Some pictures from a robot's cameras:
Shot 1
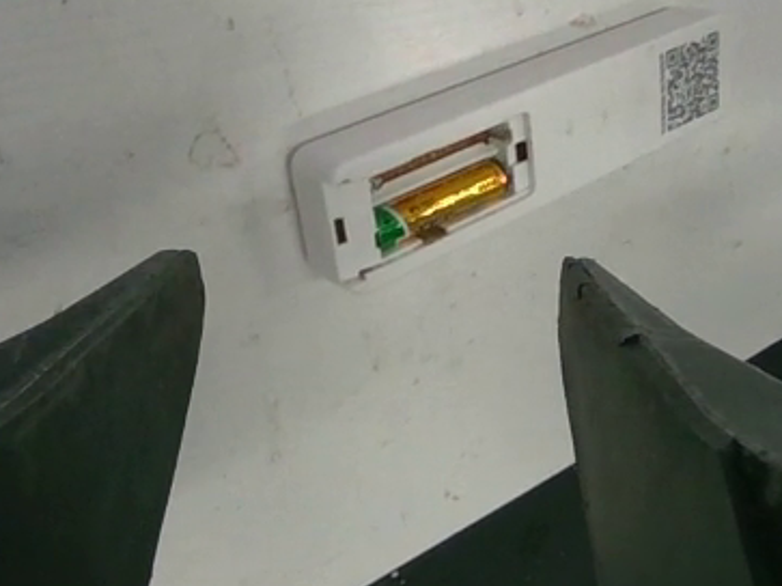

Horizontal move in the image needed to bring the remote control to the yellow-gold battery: left.
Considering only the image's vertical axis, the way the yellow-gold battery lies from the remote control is down.
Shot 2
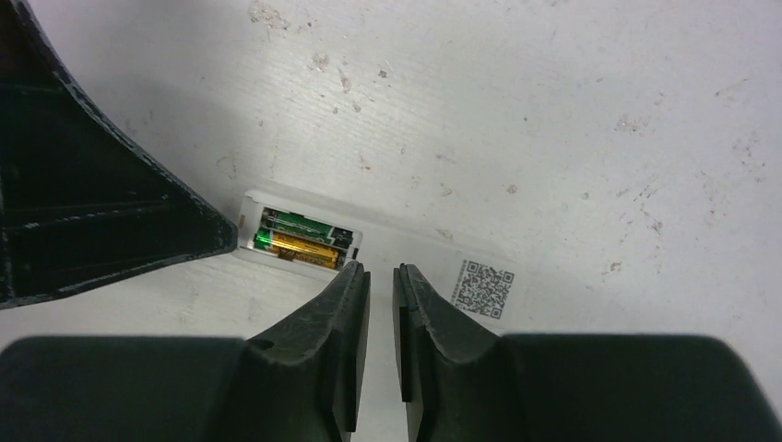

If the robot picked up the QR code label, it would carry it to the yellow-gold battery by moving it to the left in the frame.
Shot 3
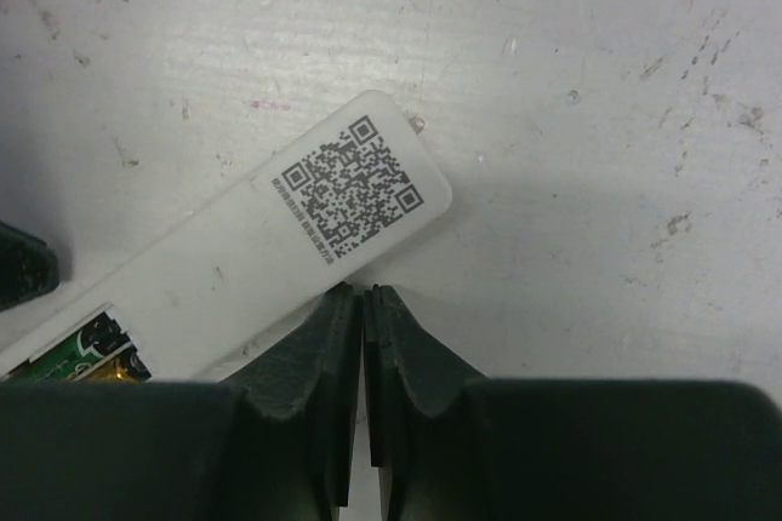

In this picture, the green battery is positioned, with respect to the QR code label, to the left.
